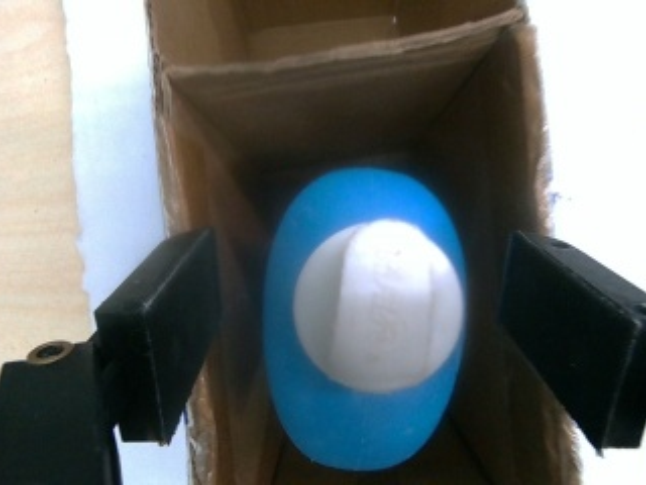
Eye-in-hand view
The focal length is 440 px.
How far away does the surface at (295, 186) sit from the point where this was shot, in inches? 9.8 inches
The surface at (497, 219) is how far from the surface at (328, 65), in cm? 6.5 centimeters
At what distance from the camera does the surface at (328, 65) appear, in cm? 11.8 centimeters
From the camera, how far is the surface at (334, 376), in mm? 83 millimeters
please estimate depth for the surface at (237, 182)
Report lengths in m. 0.182 meters
